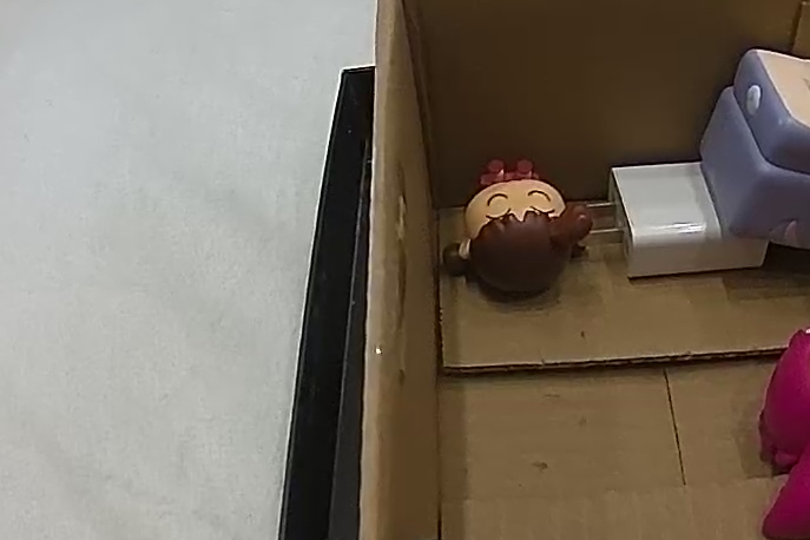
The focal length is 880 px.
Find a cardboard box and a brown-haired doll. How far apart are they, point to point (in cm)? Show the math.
Cardboard box: pixel (575, 435), depth ~ 24.8 cm
Brown-haired doll: pixel (524, 232), depth ~ 25.6 cm
Gap across the image ~ 6.1 cm
Depth gap = 25.6 - 24.8 = 0.8 cm
Distance = sqrt(gap across the image**2 + depth gap**2) = sqrt(6.1**2 + 0.8**2) = 6.2 cm
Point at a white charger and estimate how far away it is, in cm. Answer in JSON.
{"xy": [667, 216], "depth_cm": 25.7}
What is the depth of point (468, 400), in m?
0.260
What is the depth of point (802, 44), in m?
0.230
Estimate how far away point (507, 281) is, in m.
0.264
